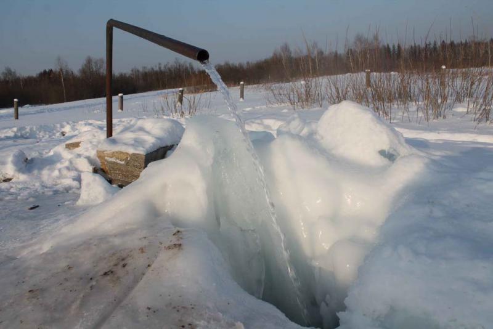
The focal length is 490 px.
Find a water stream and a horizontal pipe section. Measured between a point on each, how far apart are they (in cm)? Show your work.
Water stream: at (270, 204), depth ≈ 345.6 cm
Horizontal pipe section: at (162, 41), depth ≈ 384.4 cm
Offset in the image plane ≈ 148.8 cm
Depth offset = 384.4 - 345.6 = 38.8 cm
Distance = √(offset in the image plane² + depth offset²) = √(148.8² + 38.8²) = 153.8 cm
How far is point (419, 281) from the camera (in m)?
2.542
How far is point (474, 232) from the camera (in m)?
2.795
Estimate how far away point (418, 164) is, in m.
3.428
